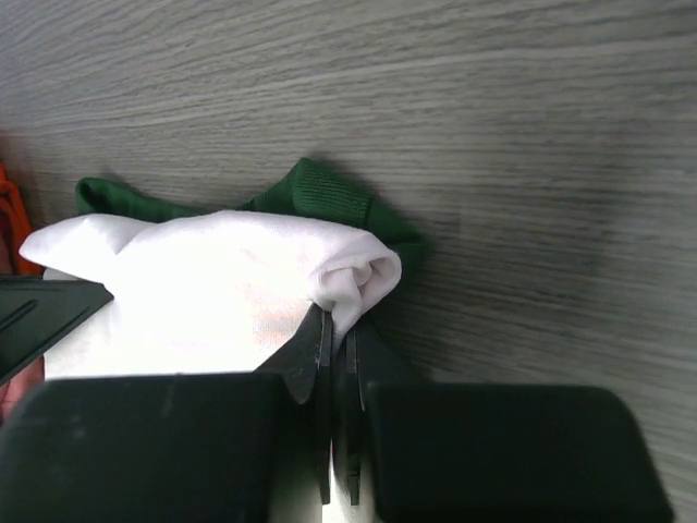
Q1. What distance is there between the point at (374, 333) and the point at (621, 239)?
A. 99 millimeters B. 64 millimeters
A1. B.

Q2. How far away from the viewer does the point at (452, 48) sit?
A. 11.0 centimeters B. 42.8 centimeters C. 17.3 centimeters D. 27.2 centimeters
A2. A.

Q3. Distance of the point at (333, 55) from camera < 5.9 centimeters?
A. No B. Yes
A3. A.

